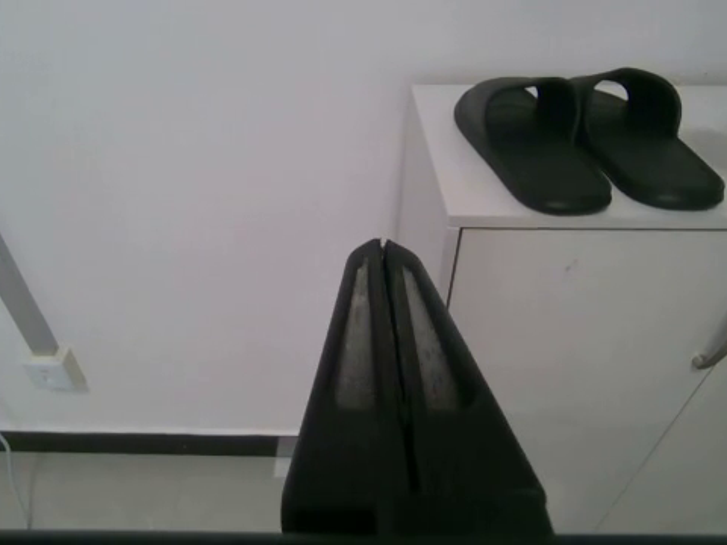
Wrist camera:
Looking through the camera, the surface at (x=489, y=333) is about 35 cm away.
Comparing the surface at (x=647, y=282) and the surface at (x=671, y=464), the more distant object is the surface at (x=671, y=464).
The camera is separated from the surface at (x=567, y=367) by 37 cm.
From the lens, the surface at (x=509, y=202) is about 30 cm away.
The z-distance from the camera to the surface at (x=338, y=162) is 53 cm.
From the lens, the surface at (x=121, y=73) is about 47 cm away.
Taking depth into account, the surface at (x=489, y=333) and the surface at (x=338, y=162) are 27 cm apart.
